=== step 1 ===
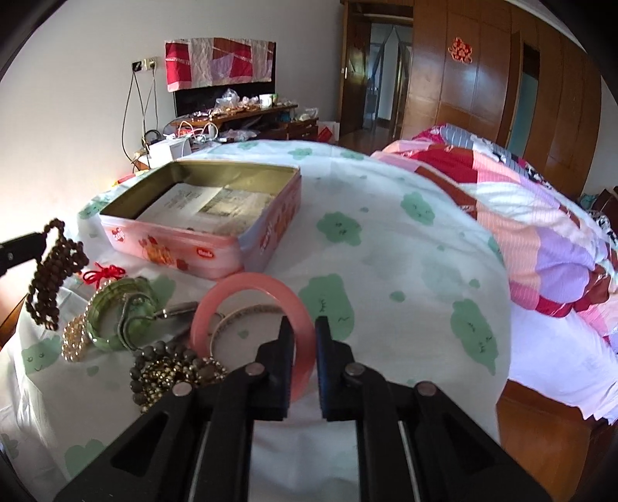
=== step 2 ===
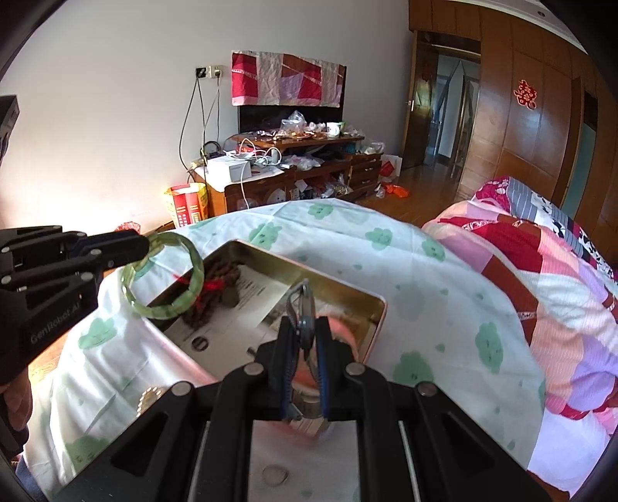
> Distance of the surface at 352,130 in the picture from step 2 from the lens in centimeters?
168.9 centimetres
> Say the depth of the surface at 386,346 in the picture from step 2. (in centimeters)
22.9 centimetres
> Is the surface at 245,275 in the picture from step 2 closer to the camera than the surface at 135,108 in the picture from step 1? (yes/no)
yes
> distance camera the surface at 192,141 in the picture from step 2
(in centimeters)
119.5 centimetres
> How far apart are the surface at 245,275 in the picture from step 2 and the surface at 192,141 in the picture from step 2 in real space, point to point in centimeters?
131.3 centimetres
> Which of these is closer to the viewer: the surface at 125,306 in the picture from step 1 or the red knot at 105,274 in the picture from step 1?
the surface at 125,306 in the picture from step 1
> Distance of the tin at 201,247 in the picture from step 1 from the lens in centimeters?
16.5 centimetres
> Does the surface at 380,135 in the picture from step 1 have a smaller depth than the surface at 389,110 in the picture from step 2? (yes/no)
no
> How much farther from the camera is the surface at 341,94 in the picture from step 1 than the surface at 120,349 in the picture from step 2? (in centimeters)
231.8 centimetres
